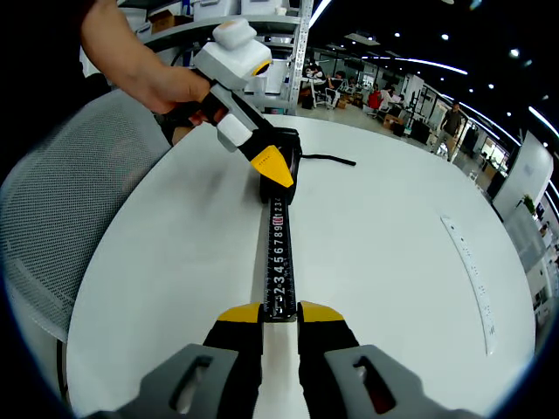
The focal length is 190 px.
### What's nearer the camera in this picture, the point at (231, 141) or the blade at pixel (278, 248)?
The blade at pixel (278, 248).

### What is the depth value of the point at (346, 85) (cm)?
About 428.2 centimeters.

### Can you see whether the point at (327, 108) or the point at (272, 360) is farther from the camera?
The point at (327, 108).

